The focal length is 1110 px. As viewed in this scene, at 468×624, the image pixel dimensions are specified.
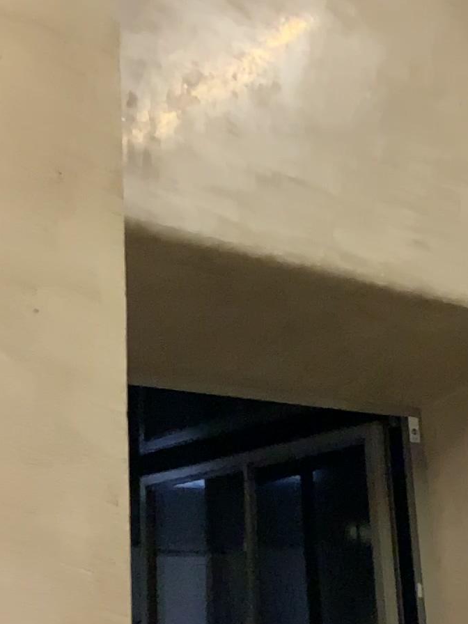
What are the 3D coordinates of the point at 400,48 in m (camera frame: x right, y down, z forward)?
(0.53, -0.84, 3.52)

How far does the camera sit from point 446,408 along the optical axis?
3.89 metres

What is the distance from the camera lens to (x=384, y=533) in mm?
3920

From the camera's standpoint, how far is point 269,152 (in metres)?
3.02

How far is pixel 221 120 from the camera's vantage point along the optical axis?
9.60 feet

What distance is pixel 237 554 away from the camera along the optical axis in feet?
14.4

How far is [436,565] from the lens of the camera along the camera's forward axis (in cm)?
381

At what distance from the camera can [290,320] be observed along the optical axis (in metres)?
3.20

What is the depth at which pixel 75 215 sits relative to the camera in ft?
7.69

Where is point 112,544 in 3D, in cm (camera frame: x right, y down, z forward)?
(-24, 45, 217)

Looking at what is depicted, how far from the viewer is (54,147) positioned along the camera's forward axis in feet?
7.73
